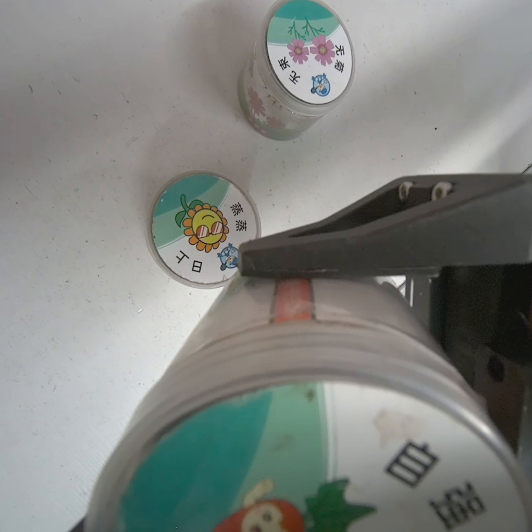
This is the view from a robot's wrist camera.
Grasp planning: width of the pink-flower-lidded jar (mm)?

~82 millimeters.

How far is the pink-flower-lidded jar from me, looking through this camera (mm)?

~284 millimeters.

